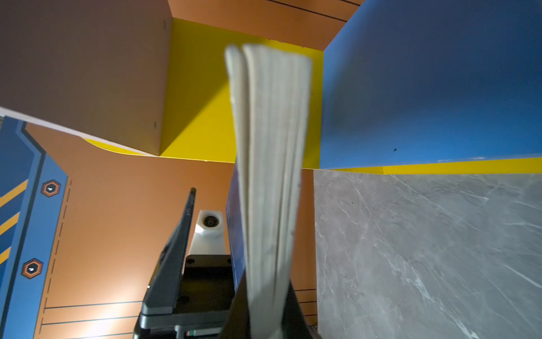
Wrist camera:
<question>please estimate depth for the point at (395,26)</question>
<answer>19.7 centimeters</answer>
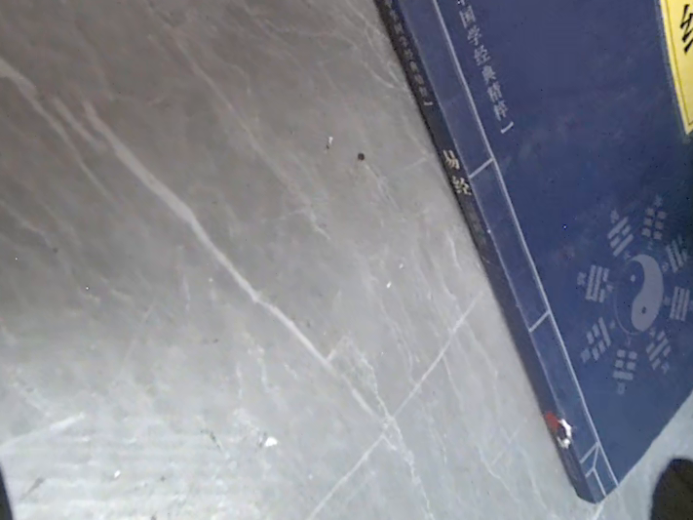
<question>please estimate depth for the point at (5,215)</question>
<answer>12.9 centimeters</answer>
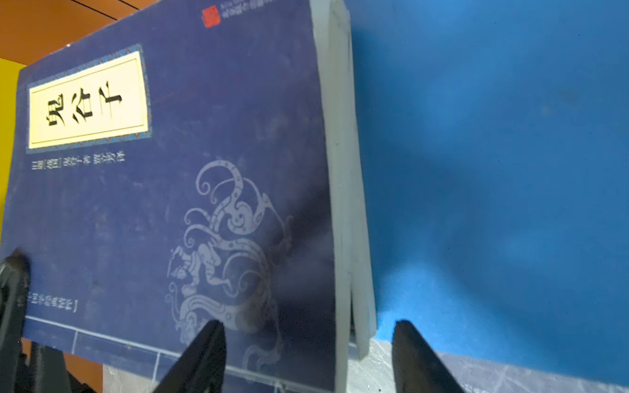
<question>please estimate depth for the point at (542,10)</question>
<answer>9.9 centimeters</answer>
